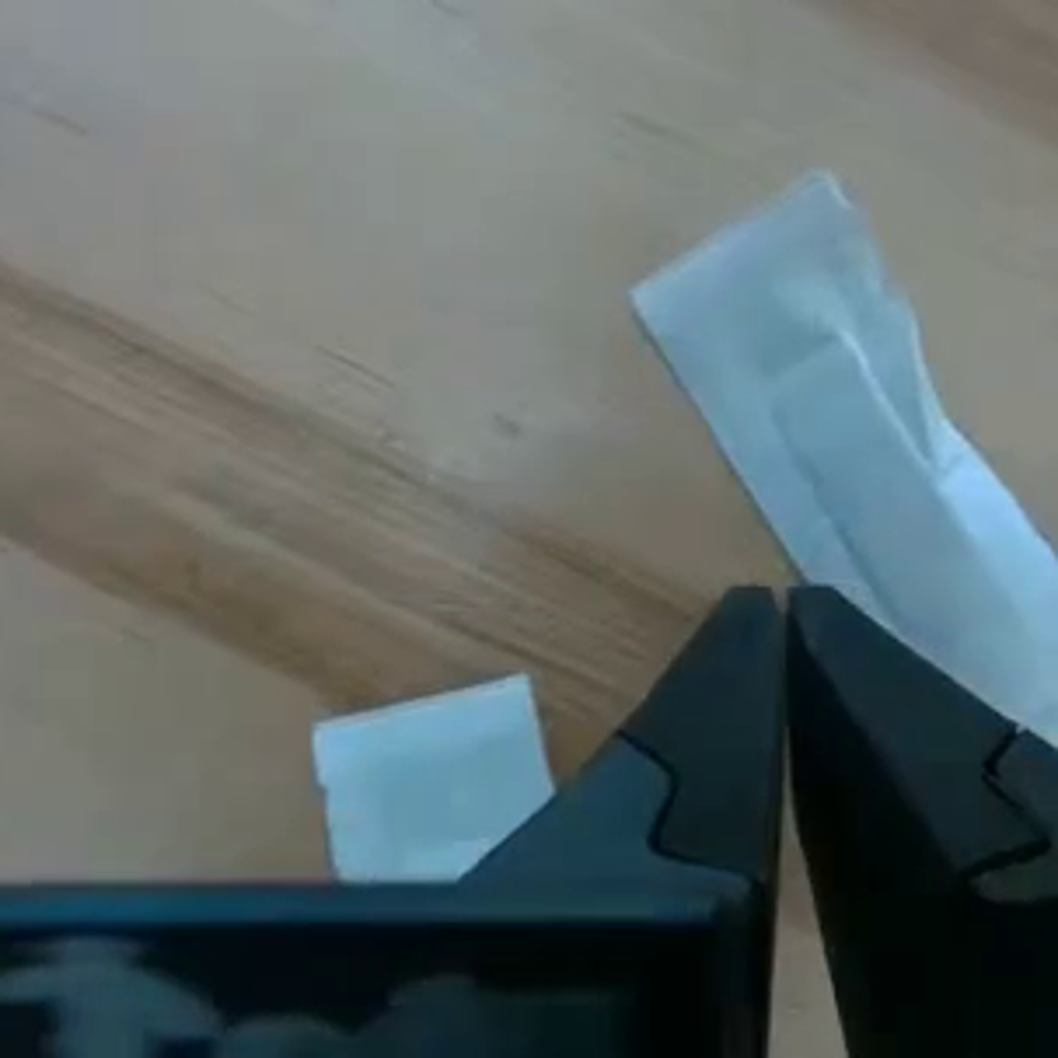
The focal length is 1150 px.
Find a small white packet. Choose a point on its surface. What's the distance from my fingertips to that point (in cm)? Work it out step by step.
Where the fingertips would meet: pixel (808, 652), depth ≈ 10.9 cm
Small white packet: pixel (434, 776), depth ≈ 10.6 cm
Forward = object depth - fingertip depth = 10.6 - 10.9 = -0.3 cm
Right of the fingertips ≈ -3.5 cm
Down from the fingertips ≈ 1.1 cm
Distance = sqrt(forward^2 + right^2 + down^2) = sqrt((-0.3)^2 + (-3.5)^2 + 1.1^2) = 3.7 cm
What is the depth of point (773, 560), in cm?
10.5
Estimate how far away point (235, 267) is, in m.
0.102
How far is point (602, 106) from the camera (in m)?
0.101
